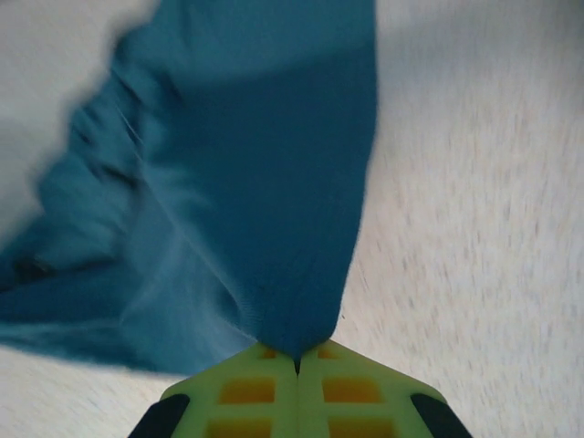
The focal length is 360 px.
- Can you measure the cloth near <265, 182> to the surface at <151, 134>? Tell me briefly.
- Looks like 13.6 cm.
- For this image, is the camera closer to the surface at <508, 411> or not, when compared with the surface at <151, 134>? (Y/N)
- Y
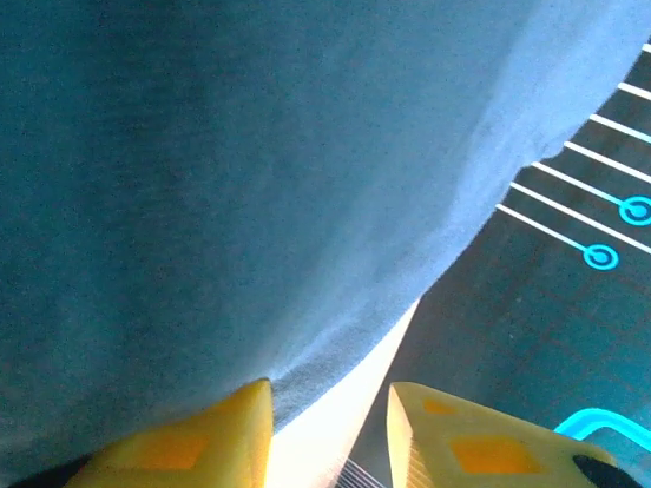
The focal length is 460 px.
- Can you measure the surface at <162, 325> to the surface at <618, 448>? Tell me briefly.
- Looks like 39.2 cm.
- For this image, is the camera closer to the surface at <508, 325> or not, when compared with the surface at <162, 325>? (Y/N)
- N
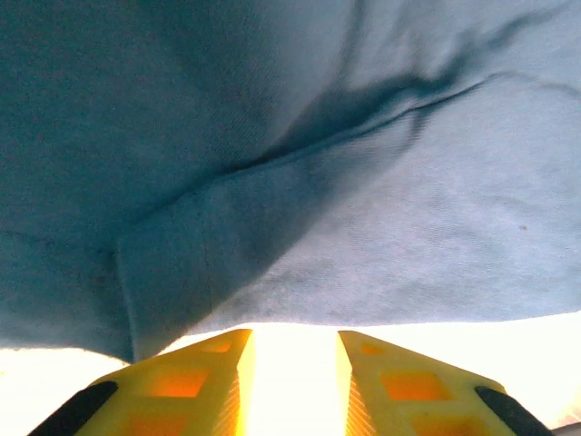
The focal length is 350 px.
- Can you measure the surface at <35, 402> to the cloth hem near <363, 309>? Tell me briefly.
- Looks like 11.3 cm.
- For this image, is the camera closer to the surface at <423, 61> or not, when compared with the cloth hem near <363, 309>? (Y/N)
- Y
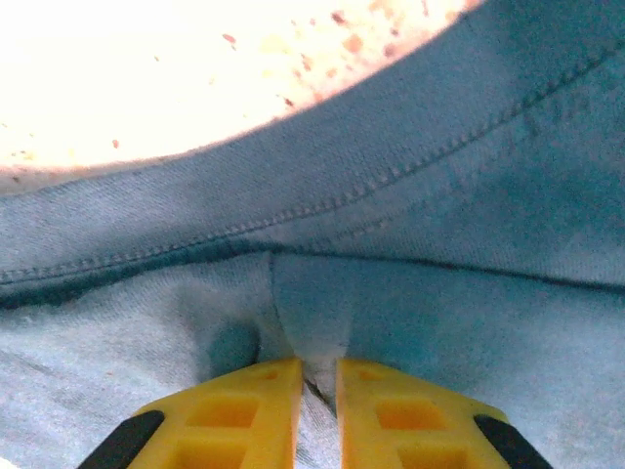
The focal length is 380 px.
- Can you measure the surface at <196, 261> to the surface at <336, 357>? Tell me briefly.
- Looks like 4.0 cm.
